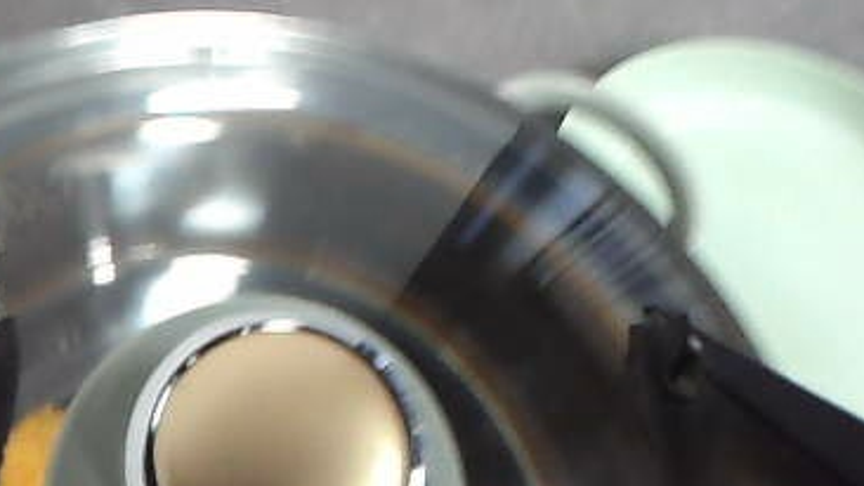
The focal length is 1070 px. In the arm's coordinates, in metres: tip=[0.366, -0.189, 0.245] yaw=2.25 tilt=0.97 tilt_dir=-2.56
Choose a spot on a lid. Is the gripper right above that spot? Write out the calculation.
Lid: at (411, 430)
Where the gripper would land: (291, 447)
Offset right in the image ≈ 0.019 m
Offset up in the image ≈ 0.005 m
Image right, in the arm's axes = (cos(yaw), sin(yaw)) = (cos(2.25), sin(2.25)) = (-0.628, 0.778)
Image up, in the arm's axes = (-sin(yaw), cos(yaw)) = (-0.778, -0.628)
Move = offset right × image right + offset up × image up = 0.019 × (-0.628, 0.778) + 0.005 × (-0.778, -0.628) = (-0.016, 0.012) m
Target = tip + move = (0.366, -0.189) + (-0.016, 0.012) = (0.350, -0.177) m
Distance to move = √((-0.016)² + 0.012²) = 0.02000 m
Lined up (within 0.02 m)? 0.02000 ≥ 0.02, so no
